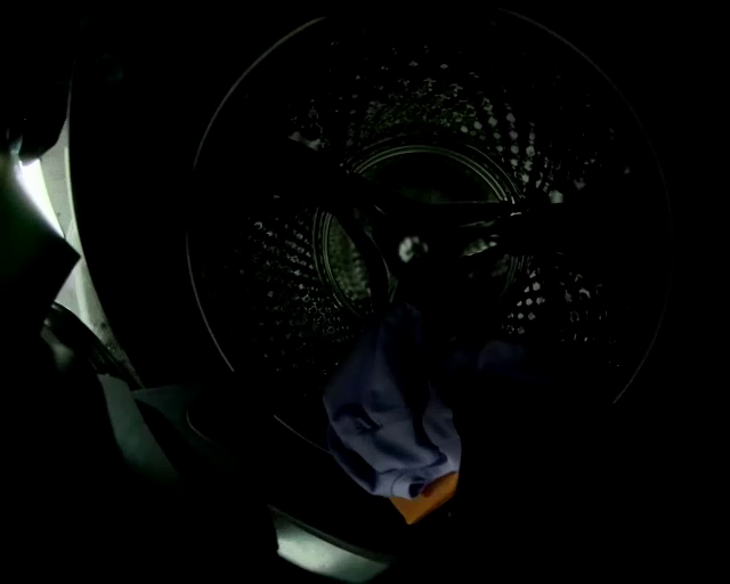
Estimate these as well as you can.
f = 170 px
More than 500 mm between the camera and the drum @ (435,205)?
no
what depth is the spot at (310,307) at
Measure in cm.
41.9 cm.
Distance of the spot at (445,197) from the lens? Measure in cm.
33.4 cm or so.
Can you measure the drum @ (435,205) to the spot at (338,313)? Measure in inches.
Roughly 14.3 in.
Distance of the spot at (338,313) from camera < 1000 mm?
yes
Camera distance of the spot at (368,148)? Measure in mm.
About 329 mm from the camera.
